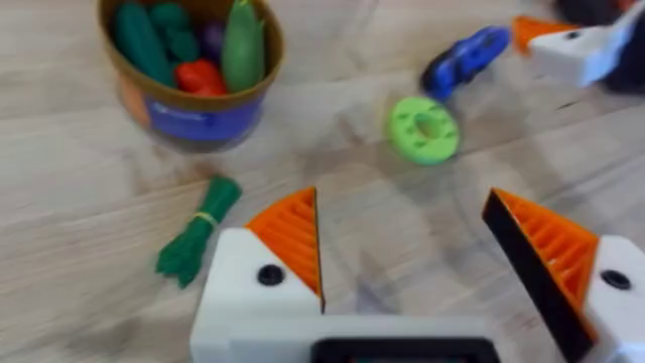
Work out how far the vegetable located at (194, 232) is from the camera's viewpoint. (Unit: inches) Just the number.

11.7

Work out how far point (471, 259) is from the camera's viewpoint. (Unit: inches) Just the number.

15.9

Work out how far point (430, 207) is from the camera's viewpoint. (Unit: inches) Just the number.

16.4

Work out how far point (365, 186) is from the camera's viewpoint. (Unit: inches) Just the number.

15.7

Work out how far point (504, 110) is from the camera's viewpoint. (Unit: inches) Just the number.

21.4

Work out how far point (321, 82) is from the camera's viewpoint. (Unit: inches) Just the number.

17.5

